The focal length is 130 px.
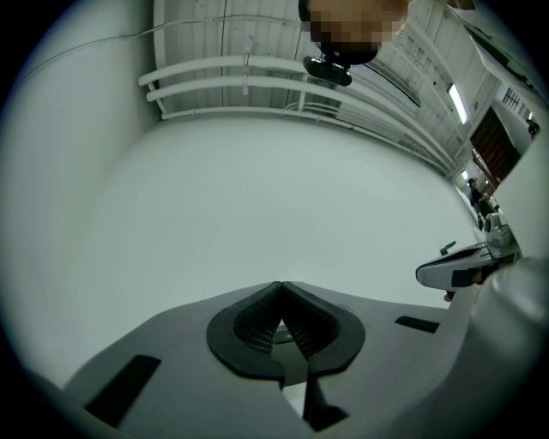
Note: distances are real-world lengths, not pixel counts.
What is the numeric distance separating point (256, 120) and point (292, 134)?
349mm

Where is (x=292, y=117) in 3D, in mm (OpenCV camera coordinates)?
(147, -991, 1052)

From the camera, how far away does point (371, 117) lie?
1065 mm

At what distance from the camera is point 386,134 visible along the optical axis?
122.8 cm

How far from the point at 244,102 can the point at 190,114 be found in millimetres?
585

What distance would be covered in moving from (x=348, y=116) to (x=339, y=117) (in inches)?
4.65

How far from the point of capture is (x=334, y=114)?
1.072 metres

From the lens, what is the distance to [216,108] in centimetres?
85.2

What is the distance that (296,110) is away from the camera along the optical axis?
101.4 centimetres

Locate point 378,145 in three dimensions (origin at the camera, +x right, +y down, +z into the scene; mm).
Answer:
(1250, -917, 1219)

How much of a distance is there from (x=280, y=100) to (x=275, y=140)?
0.711 meters

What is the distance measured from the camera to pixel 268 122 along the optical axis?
3.207ft

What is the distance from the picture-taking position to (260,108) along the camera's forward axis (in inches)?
36.05

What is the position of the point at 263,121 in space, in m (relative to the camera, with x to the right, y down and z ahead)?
(-0.114, -0.865, 0.974)

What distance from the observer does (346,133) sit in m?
1.144

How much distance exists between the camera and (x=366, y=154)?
1.096 meters
